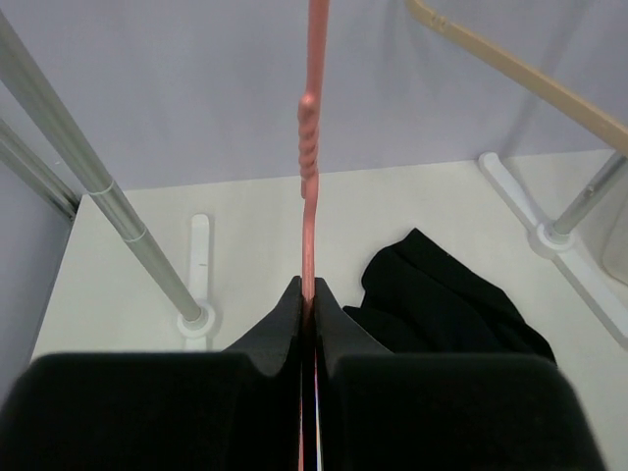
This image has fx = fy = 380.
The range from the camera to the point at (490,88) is 22.0 inches.
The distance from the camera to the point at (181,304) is 18.8 inches.
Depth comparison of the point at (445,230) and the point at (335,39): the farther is the point at (445,230).
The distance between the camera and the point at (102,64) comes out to 19.2 inches.
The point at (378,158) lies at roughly 26.6 inches from the camera.
